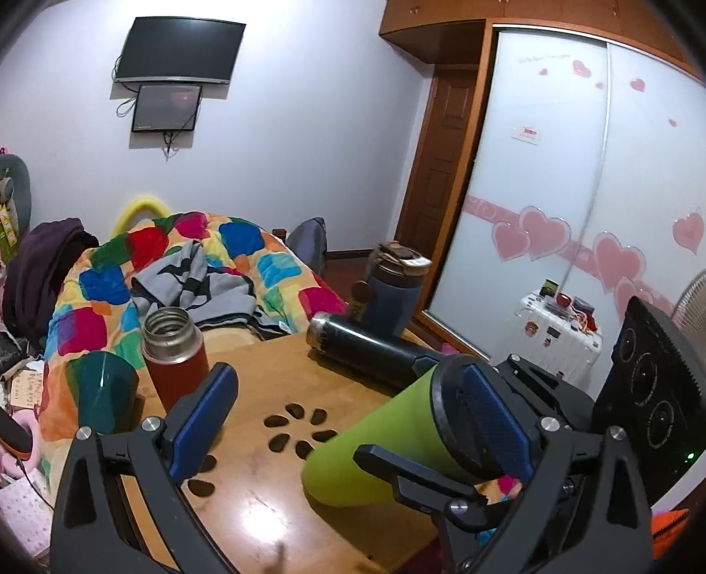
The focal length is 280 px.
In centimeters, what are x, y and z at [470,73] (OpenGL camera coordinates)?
(103.5, 186.7, -175.5)

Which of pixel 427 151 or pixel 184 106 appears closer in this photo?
pixel 184 106

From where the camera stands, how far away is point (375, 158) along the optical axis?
2258mm

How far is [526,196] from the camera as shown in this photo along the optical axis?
1.170m

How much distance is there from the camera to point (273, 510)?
18.1 centimetres

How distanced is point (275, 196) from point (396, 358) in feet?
6.027

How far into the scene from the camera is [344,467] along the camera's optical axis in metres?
0.148

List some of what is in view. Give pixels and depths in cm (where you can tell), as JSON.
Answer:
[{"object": "teal cup", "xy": [103, 393]}, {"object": "red flask", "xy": [176, 352], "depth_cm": 18.6}, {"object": "blue bottle", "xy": [394, 288], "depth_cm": 36.0}, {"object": "lime-green cup", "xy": [382, 430], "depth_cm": 12.8}, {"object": "round wooden table", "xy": [260, 507], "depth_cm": 18.0}, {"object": "black flask", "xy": [369, 357], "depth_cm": 34.4}]

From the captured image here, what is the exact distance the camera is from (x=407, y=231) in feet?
8.626

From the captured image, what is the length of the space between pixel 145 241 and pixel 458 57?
2.563 meters

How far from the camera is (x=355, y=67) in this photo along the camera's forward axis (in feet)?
5.540

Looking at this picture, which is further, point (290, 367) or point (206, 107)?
point (206, 107)

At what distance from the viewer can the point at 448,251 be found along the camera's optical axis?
1.605 meters

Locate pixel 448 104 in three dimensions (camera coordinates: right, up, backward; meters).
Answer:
(0.857, 1.634, -2.014)

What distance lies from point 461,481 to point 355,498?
9.4 centimetres

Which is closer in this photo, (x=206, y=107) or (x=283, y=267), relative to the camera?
(x=283, y=267)

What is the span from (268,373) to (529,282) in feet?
4.422

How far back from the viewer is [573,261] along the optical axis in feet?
3.335
